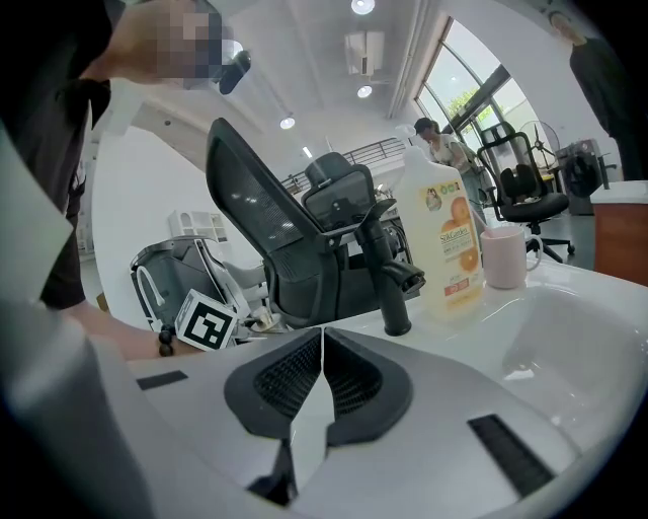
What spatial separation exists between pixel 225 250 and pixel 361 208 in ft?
8.87

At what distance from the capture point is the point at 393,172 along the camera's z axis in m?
4.61

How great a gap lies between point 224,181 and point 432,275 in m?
0.51

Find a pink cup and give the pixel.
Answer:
(504, 257)

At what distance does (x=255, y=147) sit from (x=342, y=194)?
580.8 cm

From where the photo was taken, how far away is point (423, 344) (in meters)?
0.17

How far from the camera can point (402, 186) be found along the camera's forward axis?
0.19 meters

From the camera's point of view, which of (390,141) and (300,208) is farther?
(390,141)

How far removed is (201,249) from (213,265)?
14.8 centimetres

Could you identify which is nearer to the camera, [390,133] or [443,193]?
[443,193]

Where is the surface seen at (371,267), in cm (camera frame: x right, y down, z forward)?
(6.6, 1.6, 21.1)

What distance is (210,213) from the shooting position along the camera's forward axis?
2.51 meters

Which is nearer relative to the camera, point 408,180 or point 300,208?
point 408,180

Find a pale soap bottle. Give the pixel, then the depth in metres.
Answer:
(444, 239), 0.166 metres

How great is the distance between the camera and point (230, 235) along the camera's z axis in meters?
2.91

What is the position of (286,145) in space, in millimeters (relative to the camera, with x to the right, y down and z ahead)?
(-1358, -3935, 4685)

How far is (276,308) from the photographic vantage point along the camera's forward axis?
535mm

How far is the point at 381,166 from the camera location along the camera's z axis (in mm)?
4661

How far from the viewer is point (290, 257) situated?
42.9 cm
